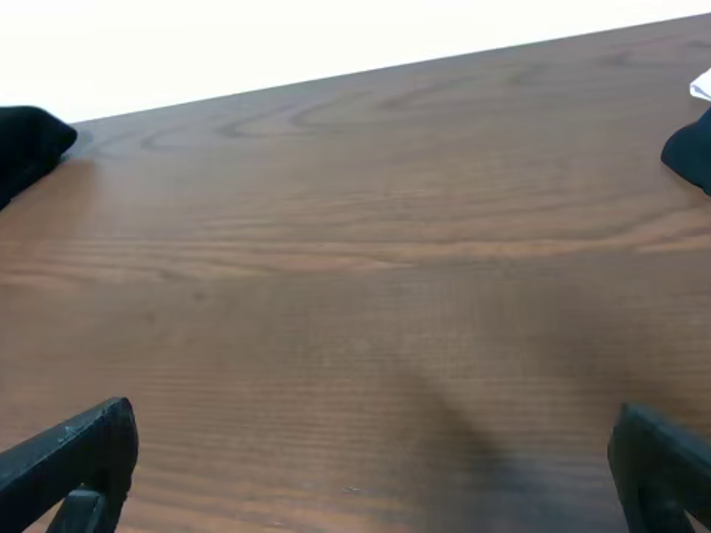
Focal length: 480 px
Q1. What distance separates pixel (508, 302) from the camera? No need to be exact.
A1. 29 centimetres

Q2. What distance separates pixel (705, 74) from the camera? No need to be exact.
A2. 38 centimetres

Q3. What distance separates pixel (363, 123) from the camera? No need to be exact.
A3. 49 centimetres

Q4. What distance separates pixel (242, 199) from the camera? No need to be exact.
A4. 45 centimetres

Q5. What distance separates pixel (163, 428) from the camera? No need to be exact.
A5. 28 centimetres

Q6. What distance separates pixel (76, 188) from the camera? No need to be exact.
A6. 55 centimetres

